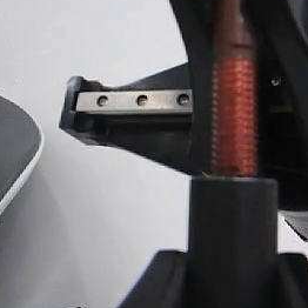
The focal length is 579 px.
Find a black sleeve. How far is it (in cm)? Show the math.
Pixel: (233, 265)
Endpoints: (187, 272), (277, 272)
Apparent size = 277 − 187 = 90 px
True size ≈ 1.7 cm
Depth = focal length × true size / apparent size = 579 × 1.7 / 90 = 10.9 cm
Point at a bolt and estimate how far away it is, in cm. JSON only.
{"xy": [233, 112], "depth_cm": 11.2}
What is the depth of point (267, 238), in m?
0.107
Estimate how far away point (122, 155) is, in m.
0.838
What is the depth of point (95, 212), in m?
0.860
